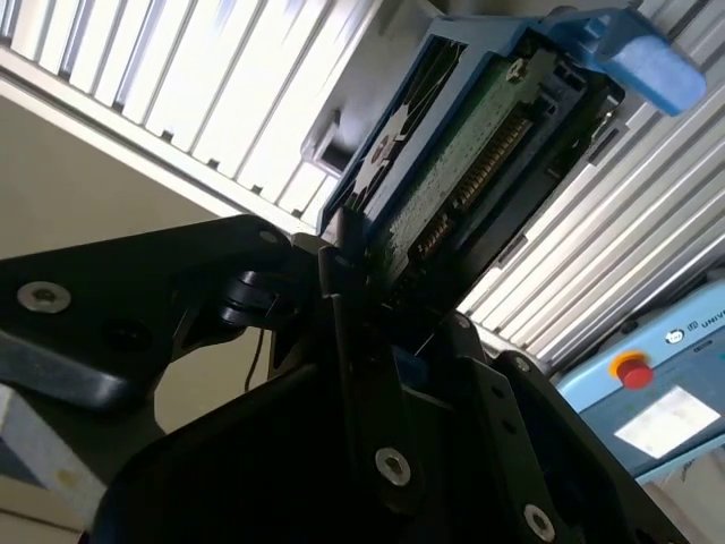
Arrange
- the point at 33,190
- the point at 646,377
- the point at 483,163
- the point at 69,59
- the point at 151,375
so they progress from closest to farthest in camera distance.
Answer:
the point at 151,375, the point at 483,163, the point at 69,59, the point at 33,190, the point at 646,377

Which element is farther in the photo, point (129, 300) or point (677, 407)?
point (677, 407)

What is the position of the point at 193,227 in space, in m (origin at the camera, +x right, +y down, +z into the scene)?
(-0.036, -0.010, 0.095)

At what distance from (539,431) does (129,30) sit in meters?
0.368

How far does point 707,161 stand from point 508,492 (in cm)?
43.1

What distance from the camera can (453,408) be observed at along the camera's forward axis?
92 millimetres

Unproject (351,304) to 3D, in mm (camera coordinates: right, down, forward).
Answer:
(-3, 6, 100)

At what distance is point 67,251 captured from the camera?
74 millimetres

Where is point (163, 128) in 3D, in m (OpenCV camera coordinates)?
(-0.159, -0.117, 0.354)

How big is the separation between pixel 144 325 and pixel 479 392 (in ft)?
0.203

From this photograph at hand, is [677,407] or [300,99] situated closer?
[300,99]

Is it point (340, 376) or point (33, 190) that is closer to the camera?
point (340, 376)

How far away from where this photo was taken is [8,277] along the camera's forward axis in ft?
0.213

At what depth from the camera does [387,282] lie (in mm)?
113

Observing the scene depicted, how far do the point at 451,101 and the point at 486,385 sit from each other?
75 millimetres

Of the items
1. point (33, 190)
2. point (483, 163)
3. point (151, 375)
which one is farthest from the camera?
point (33, 190)

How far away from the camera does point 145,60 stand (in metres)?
0.328

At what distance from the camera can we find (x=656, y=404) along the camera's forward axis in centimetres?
48.0

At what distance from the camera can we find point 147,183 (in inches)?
14.85

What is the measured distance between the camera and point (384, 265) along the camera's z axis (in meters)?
0.119

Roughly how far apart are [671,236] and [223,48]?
420mm

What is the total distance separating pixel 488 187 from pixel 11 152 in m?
0.416

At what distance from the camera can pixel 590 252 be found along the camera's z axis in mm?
420
